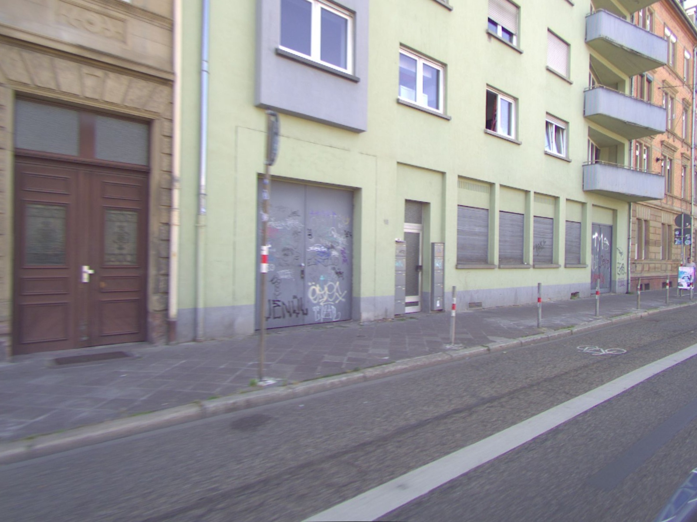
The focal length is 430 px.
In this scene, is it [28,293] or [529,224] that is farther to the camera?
[529,224]

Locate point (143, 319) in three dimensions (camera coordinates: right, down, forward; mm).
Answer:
(-3227, 898, 6918)

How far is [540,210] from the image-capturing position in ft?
47.2

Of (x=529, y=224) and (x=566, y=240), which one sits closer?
(x=529, y=224)

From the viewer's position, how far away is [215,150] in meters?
7.25

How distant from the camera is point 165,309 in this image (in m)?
6.84

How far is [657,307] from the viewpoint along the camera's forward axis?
12871 mm

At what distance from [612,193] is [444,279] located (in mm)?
10956

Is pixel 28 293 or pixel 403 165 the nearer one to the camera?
pixel 28 293

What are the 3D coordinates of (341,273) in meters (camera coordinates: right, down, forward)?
(-0.14, 0.26, 9.29)

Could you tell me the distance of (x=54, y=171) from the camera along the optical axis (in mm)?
6154

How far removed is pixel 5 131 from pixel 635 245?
882 inches

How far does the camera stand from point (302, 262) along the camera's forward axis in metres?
8.65

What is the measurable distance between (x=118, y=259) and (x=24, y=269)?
1151 mm

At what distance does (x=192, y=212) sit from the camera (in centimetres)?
707

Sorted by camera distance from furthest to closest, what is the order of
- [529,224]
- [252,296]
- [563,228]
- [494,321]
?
[563,228]
[529,224]
[494,321]
[252,296]

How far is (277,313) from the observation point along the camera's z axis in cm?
836

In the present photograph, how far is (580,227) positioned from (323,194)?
39.3 feet

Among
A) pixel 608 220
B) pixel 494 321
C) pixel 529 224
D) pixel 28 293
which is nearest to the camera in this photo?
pixel 28 293

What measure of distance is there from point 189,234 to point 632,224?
19672 millimetres

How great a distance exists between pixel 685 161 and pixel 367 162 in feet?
80.0

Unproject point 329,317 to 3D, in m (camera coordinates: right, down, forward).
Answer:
(-0.40, 1.15, 9.14)

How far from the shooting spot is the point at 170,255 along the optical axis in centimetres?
677
